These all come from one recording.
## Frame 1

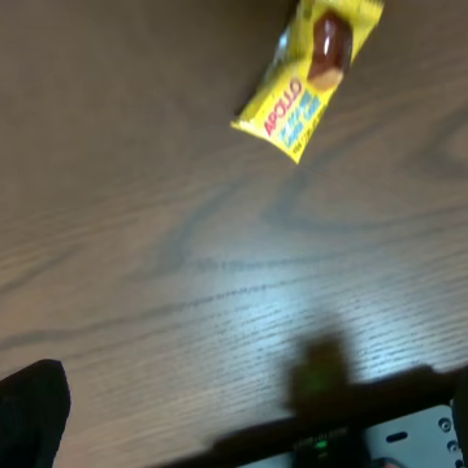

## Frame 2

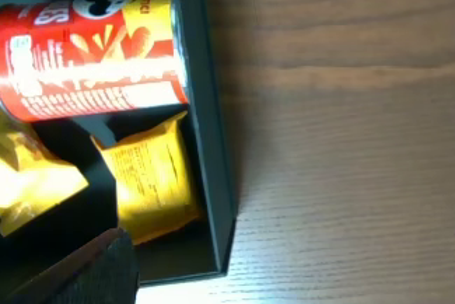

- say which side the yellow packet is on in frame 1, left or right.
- Right
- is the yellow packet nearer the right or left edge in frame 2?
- Left
